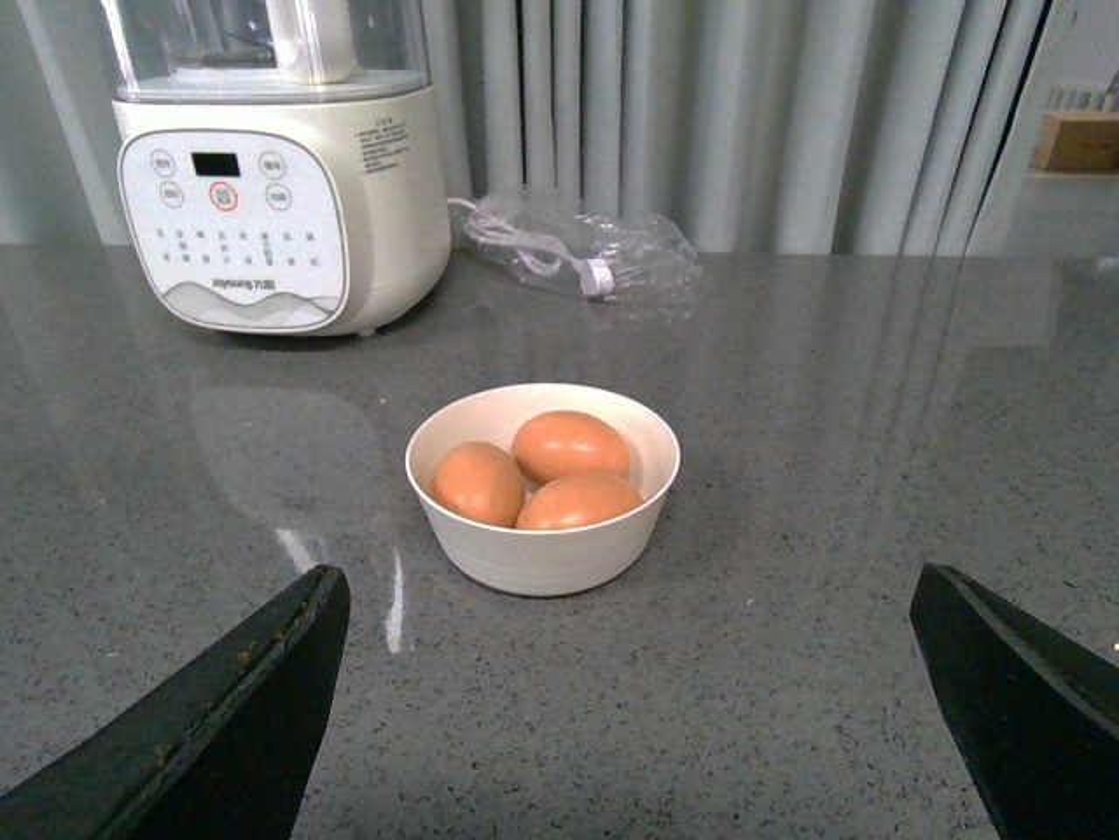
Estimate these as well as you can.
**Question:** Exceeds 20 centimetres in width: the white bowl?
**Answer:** No.

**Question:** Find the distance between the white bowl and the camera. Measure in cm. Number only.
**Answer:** 27

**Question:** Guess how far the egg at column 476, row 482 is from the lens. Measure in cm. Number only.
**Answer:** 30

